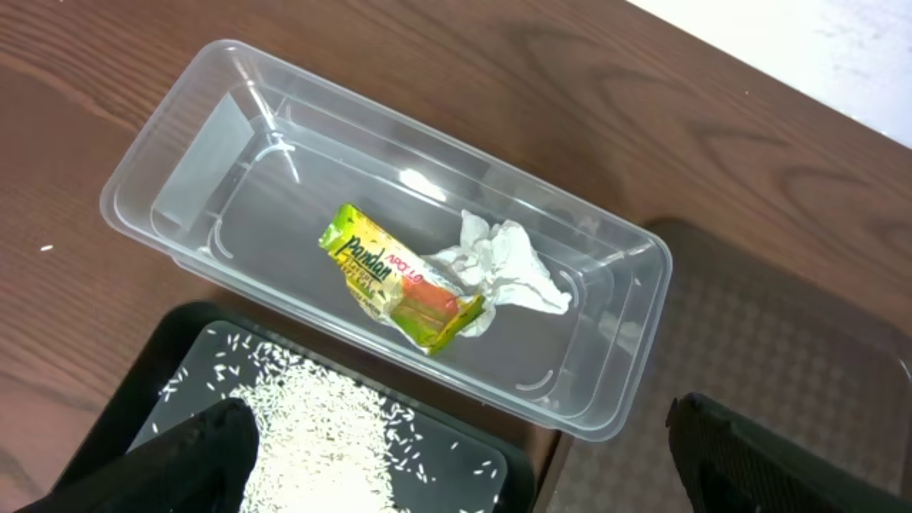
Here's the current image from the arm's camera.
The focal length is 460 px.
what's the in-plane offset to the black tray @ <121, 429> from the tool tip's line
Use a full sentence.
Lining the jaws up with the black tray @ <121, 429> requires a translation of 22.3 centimetres to the left and 16.3 centimetres down.
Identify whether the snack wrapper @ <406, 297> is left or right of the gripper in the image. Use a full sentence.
The snack wrapper @ <406, 297> lies to the gripper's left.
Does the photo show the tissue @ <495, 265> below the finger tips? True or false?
False.
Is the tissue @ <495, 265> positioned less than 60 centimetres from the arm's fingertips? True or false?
True.
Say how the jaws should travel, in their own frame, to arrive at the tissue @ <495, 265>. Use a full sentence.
In the end effector's own frame, reaching the tissue @ <495, 265> takes a move of 2.6 centimetres to the right, 8.3 centimetres down and 23.1 centimetres forward.
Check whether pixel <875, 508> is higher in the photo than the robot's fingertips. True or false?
False.
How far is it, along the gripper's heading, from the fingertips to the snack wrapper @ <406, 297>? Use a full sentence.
Looking down the gripper's axis, the fingertips are behind the snack wrapper @ <406, 297> by 21.8 centimetres.
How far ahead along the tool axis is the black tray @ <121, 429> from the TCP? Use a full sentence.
Along the gripper's pointing direction, the black tray @ <121, 429> lies ahead of the fingertips by 15.0 centimetres.
